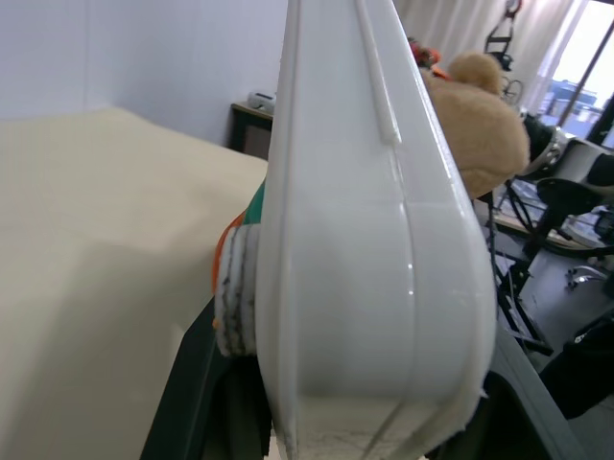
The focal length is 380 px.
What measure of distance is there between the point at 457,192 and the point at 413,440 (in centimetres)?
4.3

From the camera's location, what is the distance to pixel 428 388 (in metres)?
0.057

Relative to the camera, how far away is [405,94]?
0.073m

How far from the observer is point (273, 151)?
6.8 centimetres

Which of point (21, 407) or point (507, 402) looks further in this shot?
point (21, 407)

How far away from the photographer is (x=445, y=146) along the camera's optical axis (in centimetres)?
6.8

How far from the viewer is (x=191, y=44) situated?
872 millimetres

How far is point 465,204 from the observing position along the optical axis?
6.1 centimetres

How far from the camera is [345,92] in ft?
0.238

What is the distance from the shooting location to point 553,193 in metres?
0.444

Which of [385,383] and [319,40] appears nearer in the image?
[385,383]

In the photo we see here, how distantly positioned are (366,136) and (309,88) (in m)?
0.017

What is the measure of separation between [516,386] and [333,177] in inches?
1.81

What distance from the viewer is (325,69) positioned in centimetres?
7.7

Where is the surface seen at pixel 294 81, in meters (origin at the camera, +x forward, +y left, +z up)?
(0.075, 0.003, 0.030)

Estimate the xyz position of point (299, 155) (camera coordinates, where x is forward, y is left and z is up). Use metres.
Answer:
(0.064, 0.001, 0.013)

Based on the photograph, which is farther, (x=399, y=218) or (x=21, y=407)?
(x=21, y=407)

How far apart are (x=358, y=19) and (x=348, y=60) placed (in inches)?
0.66

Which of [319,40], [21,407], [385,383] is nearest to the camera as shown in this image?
[385,383]

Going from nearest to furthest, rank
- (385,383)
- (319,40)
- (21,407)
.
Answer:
1. (385,383)
2. (319,40)
3. (21,407)

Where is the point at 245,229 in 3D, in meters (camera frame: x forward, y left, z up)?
(0.066, 0.011, 0.000)
